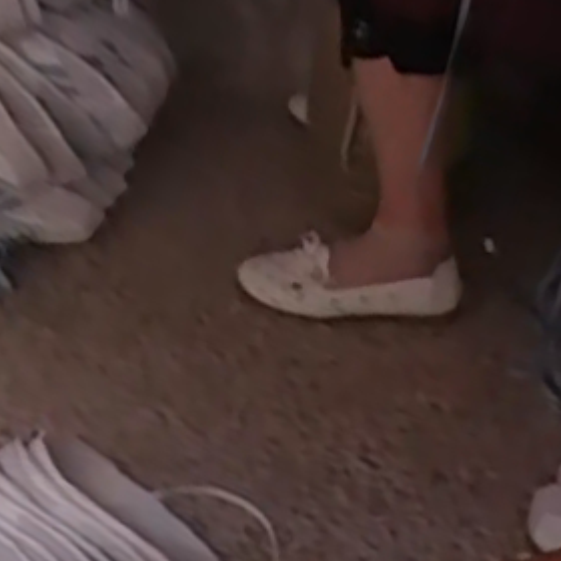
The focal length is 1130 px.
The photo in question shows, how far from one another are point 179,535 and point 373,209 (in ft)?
1.546

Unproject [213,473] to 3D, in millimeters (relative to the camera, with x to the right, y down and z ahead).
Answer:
(-64, 184, 1064)

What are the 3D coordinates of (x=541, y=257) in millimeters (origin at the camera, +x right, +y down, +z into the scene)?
(298, -25, 1320)

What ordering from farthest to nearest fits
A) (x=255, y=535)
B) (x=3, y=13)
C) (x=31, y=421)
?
(x=3, y=13), (x=31, y=421), (x=255, y=535)

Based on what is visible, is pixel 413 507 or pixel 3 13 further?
pixel 3 13

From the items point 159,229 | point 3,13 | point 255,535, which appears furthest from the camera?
point 159,229

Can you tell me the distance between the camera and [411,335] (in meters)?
1.229

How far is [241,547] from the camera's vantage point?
1.004 m

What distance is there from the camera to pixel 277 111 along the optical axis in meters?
1.538

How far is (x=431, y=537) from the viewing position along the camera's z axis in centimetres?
103.1

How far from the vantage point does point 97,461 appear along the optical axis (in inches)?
39.47

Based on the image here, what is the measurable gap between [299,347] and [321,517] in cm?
23.2

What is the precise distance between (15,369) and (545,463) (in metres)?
0.545

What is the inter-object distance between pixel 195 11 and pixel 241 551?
0.794 metres

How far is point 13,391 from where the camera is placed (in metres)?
1.146

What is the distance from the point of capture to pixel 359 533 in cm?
102.9

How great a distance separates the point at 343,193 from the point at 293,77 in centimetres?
27.1

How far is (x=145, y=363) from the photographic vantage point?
1.185 metres

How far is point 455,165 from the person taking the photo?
49.08 inches

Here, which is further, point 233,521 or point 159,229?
point 159,229

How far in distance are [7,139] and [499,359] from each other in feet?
1.879

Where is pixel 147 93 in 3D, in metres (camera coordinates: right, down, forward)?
(-0.164, -0.229, 1.392)

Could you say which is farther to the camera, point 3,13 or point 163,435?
point 3,13
